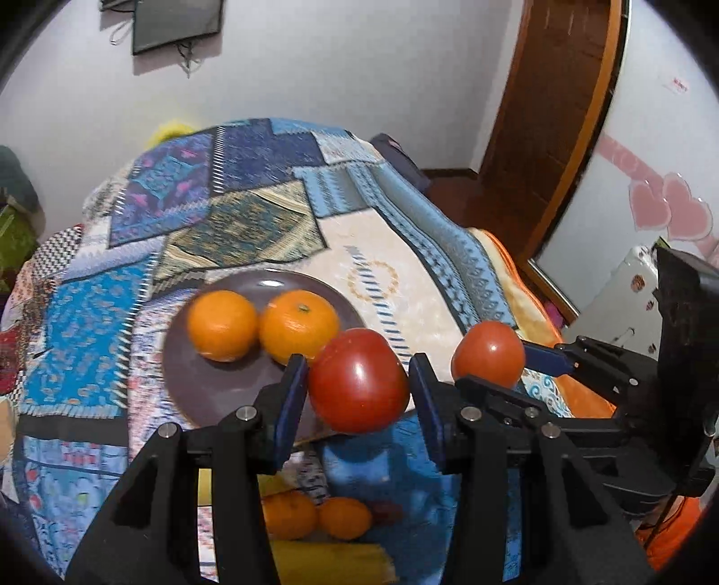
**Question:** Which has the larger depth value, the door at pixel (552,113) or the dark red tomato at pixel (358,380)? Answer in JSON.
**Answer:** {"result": "door"}

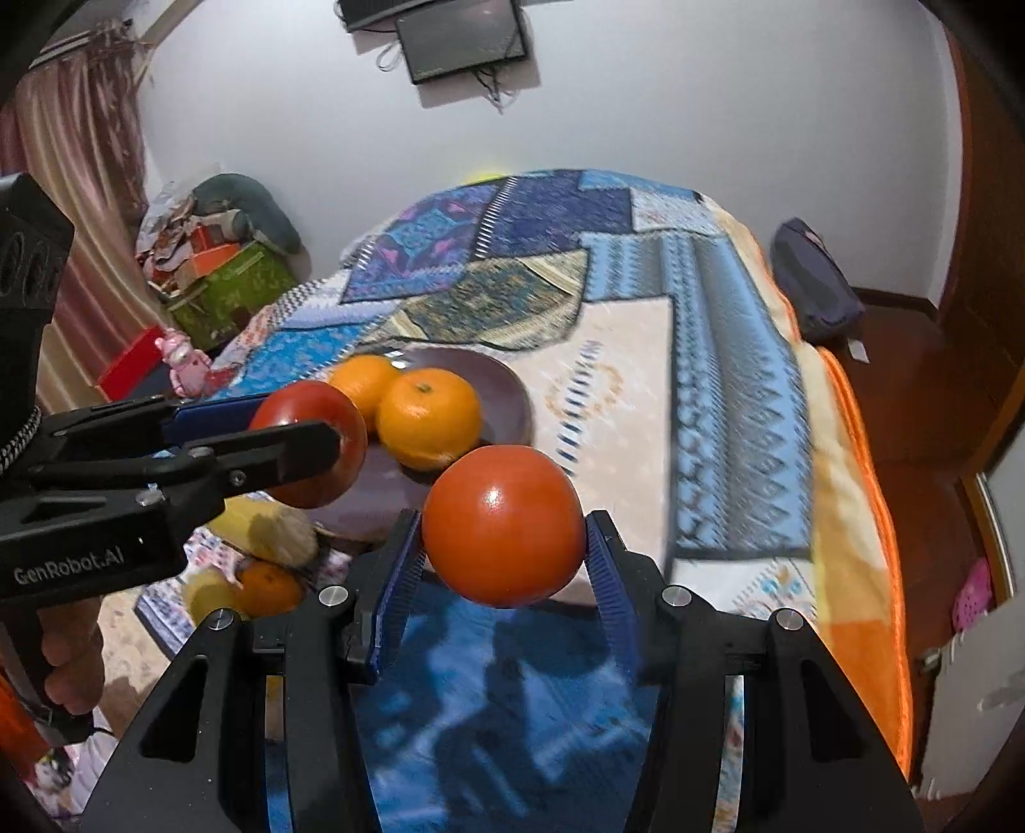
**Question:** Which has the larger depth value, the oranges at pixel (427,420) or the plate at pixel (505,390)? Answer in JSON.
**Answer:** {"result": "plate"}

